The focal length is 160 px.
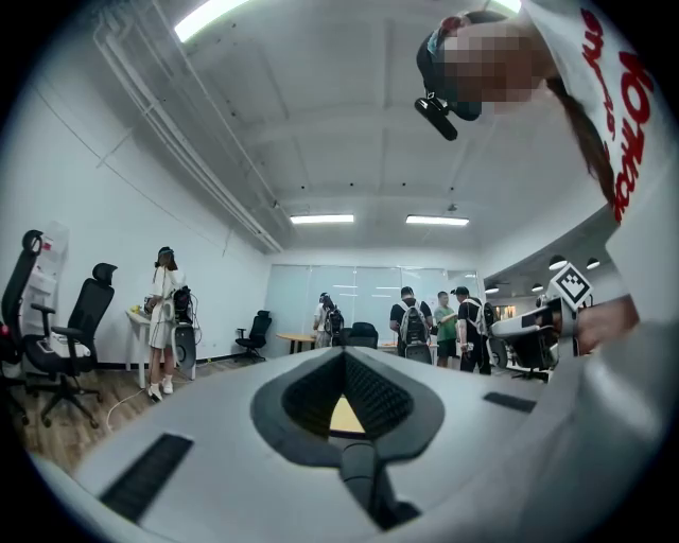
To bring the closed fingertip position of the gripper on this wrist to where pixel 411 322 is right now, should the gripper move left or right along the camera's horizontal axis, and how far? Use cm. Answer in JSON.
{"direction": "right", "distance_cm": 84.9}

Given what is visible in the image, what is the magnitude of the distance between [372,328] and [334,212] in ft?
9.26

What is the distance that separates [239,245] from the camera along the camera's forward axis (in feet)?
9.89

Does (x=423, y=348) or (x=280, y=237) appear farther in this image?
(x=280, y=237)

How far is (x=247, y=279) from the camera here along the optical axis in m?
3.27

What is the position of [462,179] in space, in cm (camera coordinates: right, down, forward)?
(243.1, -184.1, 249.9)

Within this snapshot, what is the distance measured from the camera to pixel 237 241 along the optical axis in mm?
2945

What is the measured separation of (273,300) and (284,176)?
276.0 centimetres

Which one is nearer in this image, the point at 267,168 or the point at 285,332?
the point at 267,168

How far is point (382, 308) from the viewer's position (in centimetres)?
328.1

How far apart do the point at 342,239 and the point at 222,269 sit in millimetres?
2725

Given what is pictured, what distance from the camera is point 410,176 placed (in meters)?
2.69

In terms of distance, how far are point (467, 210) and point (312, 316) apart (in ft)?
14.28

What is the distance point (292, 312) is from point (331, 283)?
110.1cm

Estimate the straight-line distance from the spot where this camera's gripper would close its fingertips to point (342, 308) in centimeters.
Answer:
333.9

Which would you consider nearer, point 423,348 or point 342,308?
point 423,348

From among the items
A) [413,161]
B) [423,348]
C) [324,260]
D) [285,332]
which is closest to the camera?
[423,348]

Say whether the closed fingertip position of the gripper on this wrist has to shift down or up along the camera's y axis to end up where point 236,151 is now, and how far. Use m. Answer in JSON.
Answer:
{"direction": "up", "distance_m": 2.121}

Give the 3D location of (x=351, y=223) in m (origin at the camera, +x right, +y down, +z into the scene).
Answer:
(0.274, -1.243, 4.038)

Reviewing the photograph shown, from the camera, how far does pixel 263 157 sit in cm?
240.3

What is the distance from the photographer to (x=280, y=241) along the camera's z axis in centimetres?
407.1

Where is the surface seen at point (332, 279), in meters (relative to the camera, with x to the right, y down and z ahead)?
(-0.194, 0.193, 3.600)

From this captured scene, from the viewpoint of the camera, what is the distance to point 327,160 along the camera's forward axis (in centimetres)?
253.3

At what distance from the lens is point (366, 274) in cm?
356.5

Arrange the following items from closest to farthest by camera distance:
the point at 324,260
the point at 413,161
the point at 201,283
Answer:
the point at 201,283 < the point at 413,161 < the point at 324,260

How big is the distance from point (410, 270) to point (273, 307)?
328.4cm

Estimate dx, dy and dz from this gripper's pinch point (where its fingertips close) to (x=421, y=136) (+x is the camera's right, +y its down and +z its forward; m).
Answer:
(1.266, -2.190, 1.808)
